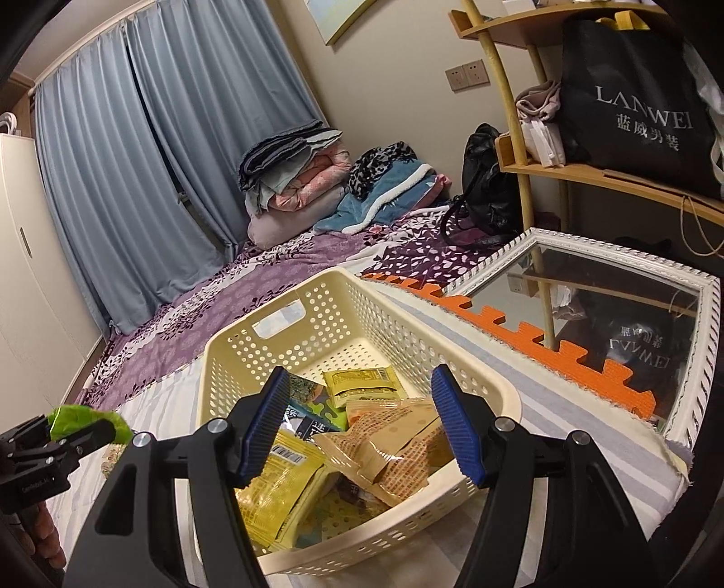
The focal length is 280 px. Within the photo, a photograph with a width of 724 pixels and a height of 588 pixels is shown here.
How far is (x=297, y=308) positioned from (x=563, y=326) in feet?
1.07

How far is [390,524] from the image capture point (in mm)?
85

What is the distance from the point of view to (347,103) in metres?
1.28

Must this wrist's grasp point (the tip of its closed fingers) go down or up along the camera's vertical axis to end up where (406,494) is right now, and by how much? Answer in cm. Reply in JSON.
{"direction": "down", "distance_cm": 6.2}

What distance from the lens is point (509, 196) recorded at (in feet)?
2.01

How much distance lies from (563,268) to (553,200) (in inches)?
19.10

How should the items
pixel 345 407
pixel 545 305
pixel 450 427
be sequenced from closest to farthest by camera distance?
pixel 450 427
pixel 345 407
pixel 545 305

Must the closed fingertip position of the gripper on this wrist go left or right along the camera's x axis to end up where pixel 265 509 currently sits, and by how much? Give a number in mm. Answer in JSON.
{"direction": "left", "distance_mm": 52}

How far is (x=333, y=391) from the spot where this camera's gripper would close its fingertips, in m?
0.14

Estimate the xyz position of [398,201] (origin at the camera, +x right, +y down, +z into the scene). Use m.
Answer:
(0.152, -0.393, 1.072)

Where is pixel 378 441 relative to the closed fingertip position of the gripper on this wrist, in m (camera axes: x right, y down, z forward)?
(0.008, 0.042, 0.009)

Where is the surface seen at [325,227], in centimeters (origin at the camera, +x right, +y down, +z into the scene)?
(-15.9, -31.3, 120.4)

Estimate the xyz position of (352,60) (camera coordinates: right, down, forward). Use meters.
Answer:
(-0.041, -1.182, 1.012)

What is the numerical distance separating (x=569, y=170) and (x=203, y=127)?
5.635ft

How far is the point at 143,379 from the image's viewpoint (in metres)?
0.73

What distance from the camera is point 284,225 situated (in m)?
1.31

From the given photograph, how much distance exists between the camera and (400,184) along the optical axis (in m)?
1.08

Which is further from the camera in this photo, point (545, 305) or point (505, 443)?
point (545, 305)

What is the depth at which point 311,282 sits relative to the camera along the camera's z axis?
1.106ft

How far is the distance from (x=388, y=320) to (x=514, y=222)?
1.892 ft

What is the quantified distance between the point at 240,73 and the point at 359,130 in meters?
0.88

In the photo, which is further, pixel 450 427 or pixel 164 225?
pixel 164 225

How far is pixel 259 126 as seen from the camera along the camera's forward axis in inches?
55.30

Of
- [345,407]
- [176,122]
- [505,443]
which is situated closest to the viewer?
[505,443]

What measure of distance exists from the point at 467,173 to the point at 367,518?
2.838 ft

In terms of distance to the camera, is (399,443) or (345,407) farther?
(345,407)

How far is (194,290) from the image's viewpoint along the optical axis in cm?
132.6
